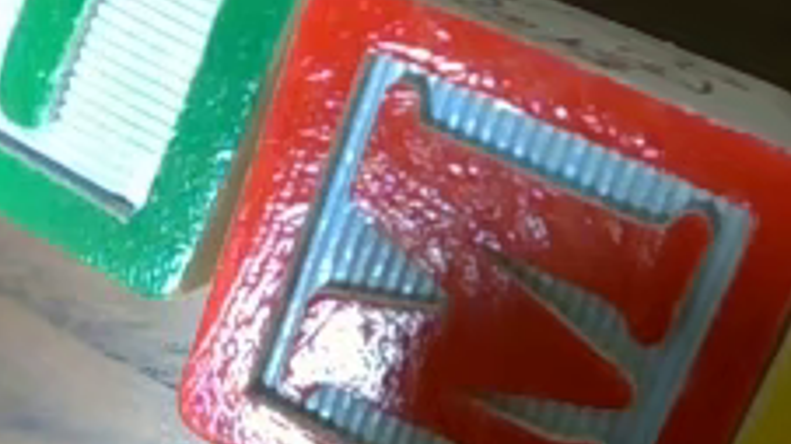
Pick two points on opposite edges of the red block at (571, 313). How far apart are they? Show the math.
Actual size: about 3.0 cm
Endpoints: (250, 176), (752, 390)
Apparent size = sqrt((752 - 250)^2 + (390 - 176)^2) = 546 px
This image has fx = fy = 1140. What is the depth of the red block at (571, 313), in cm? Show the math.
Depth = focal length * actual size / apparent size = 1140 * 3.0 / 546 = 6.3 cm
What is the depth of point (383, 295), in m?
0.06
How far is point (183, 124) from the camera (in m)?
0.07
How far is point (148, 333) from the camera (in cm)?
10.5
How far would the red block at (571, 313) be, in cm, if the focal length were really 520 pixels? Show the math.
Depth = focal length * actual size / apparent size = 520 * 3.0 / 546 = 2.9 cm
